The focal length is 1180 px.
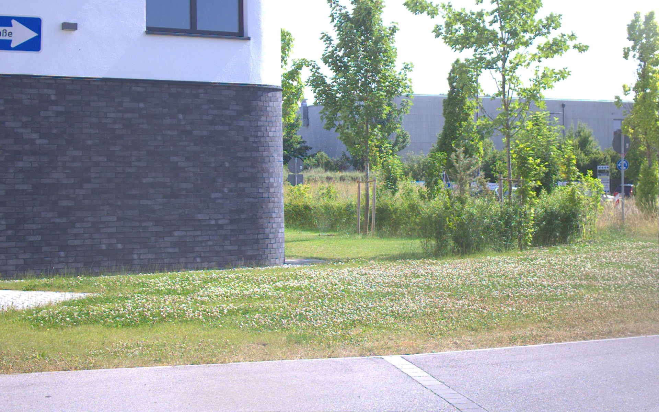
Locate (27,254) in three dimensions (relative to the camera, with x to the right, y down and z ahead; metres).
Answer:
(-4.25, 0.75, 16.68)

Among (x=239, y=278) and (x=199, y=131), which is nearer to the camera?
(x=239, y=278)

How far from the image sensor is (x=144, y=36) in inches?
691

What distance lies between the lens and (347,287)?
14096 millimetres

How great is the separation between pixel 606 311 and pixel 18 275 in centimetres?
866

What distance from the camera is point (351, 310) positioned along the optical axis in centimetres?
1192

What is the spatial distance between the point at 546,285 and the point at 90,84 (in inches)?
292

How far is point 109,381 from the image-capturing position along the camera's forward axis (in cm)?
855

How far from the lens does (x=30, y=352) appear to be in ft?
31.6

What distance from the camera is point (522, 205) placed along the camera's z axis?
21.4 metres

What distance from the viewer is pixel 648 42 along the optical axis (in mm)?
31768

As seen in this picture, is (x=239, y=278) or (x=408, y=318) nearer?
(x=408, y=318)

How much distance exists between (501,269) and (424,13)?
7.76 metres

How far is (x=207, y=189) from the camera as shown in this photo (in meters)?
18.1

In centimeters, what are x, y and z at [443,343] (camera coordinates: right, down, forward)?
(103, 124, 1039)

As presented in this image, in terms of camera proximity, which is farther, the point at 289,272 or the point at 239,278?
the point at 289,272

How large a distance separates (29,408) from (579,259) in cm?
1118

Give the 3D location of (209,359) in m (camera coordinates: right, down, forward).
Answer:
(-0.94, 1.25, 9.39)

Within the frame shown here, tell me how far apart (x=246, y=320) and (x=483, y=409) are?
172 inches

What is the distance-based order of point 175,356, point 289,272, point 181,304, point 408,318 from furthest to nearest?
point 289,272 → point 181,304 → point 408,318 → point 175,356

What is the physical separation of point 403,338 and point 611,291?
364cm

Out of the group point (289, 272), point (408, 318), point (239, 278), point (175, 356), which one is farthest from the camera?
point (289, 272)

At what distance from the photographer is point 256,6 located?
1857 cm
